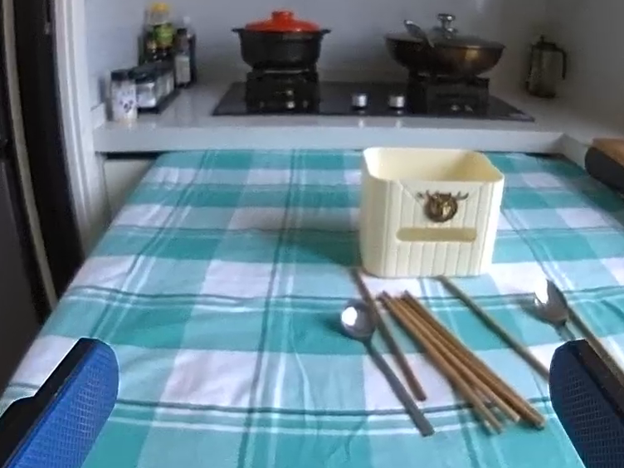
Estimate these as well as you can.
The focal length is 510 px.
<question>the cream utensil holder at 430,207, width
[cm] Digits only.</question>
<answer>16.4</answer>
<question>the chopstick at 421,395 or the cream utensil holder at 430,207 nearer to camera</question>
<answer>chopstick</answer>
